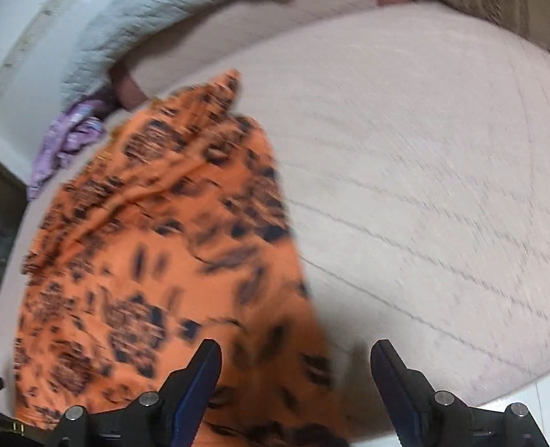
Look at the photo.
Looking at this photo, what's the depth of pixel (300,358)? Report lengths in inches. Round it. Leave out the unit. 5
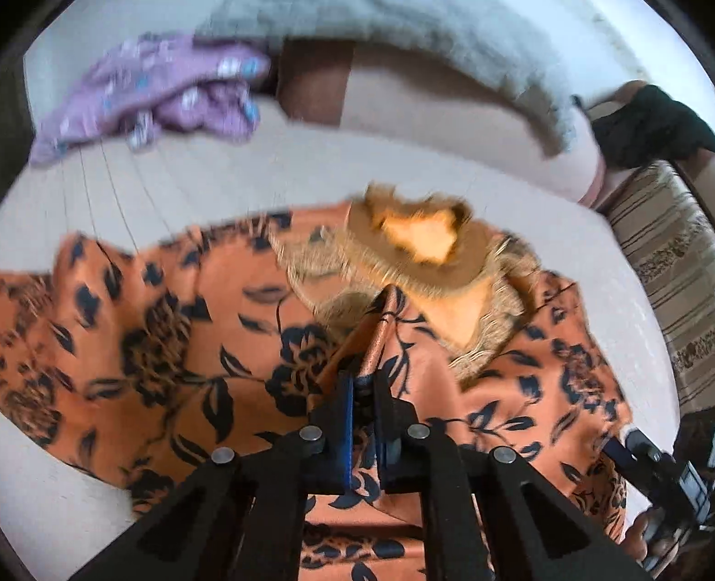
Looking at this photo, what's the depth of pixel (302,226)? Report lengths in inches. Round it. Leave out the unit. 9
